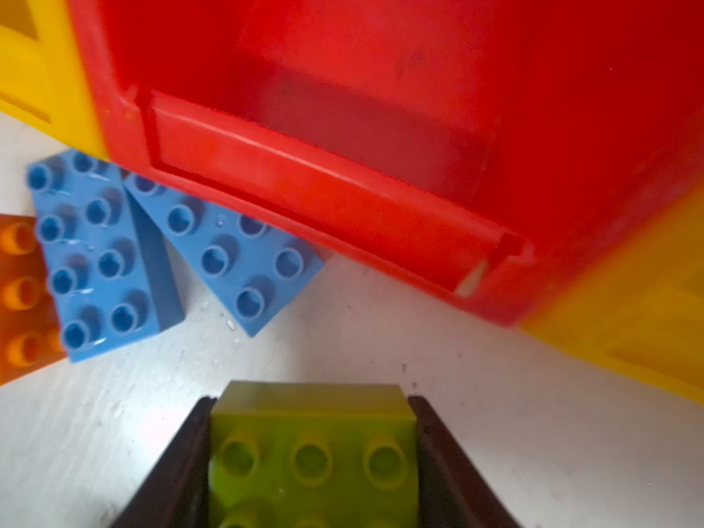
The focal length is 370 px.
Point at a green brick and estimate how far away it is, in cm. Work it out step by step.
Location: (315, 462)
Edge pixels: (211, 459), (416, 459)
Size in the image = 416 - 211 = 205 px
Physical size: about 4.1 cm
Depth = focal length * physical size / size in the image = 370 * 4.1 / 205 = 7.4 cm
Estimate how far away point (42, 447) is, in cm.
13.1
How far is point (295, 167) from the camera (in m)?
0.088
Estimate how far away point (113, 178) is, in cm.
11.7
